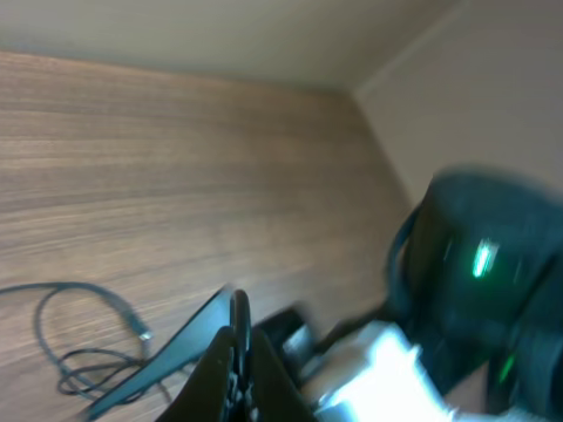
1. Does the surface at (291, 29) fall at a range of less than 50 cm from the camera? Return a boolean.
false
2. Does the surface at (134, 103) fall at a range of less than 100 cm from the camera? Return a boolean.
true
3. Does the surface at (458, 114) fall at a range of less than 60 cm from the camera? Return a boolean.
false
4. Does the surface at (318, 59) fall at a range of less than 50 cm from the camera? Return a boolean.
false
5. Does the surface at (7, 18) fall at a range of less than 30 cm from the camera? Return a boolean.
false
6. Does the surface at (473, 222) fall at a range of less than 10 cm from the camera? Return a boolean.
false
